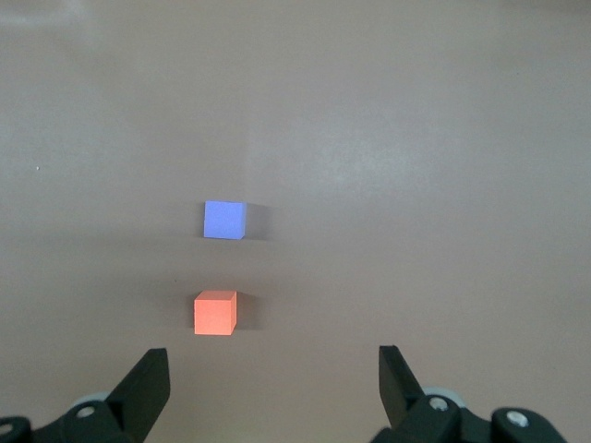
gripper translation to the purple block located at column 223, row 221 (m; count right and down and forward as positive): [-0.10, -0.01, 0.42]
